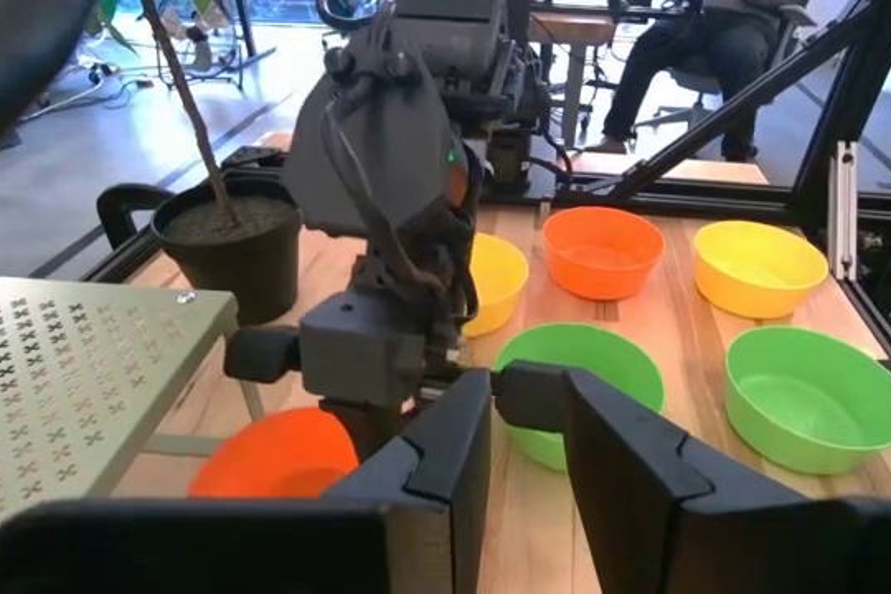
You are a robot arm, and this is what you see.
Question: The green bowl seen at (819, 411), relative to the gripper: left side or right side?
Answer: Right

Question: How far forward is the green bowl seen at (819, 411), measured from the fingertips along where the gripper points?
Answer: 25.7 cm

